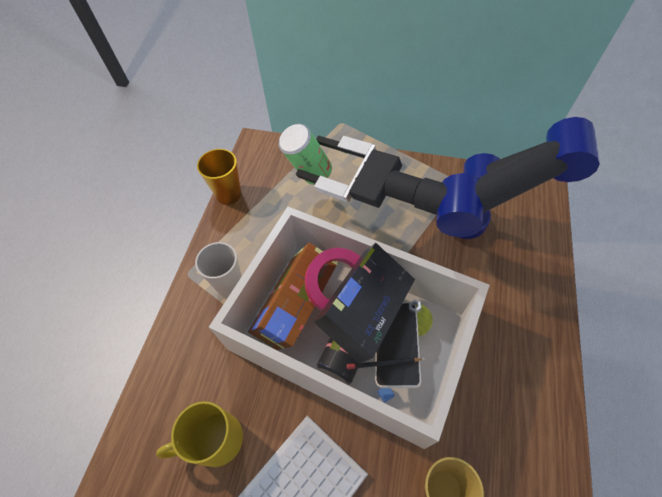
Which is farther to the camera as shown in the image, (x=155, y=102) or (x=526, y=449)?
(x=155, y=102)

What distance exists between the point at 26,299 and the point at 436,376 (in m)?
1.50

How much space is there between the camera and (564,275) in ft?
2.69

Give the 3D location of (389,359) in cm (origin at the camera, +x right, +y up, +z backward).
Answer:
(9.5, -17.9, -67.2)

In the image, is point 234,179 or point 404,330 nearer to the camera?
point 404,330

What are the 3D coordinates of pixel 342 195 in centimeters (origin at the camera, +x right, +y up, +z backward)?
(2.2, 9.6, -74.3)

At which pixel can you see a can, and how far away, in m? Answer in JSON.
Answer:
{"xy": [304, 151], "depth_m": 0.759}

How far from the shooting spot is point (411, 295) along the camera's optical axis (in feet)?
2.63

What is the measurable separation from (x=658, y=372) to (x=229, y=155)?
1.44 meters

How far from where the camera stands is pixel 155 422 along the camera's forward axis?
2.305 feet

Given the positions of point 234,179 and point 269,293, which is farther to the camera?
point 234,179

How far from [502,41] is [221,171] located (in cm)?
68.8

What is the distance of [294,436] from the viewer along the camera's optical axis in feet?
2.21

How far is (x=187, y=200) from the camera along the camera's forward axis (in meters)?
1.71

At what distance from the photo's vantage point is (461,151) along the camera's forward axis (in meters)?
1.22

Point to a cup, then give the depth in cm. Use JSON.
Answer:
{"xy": [217, 167], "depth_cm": 90.9}

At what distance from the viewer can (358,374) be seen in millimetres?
729

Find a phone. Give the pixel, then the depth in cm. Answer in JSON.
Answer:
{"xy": [398, 349], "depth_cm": 67.9}

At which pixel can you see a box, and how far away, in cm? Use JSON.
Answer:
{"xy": [290, 301], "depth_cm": 69.2}

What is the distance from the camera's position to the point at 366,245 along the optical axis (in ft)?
2.40

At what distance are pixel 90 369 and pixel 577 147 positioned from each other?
58.42 inches
